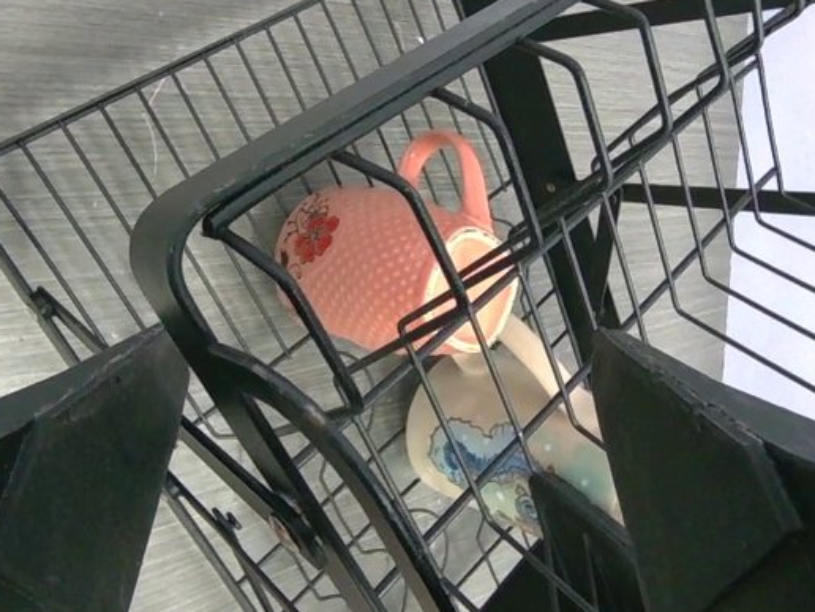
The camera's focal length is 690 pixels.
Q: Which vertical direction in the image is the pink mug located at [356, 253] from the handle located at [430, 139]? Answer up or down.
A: down
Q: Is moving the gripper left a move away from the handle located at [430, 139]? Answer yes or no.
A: yes
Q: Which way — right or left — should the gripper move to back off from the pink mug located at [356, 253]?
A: right
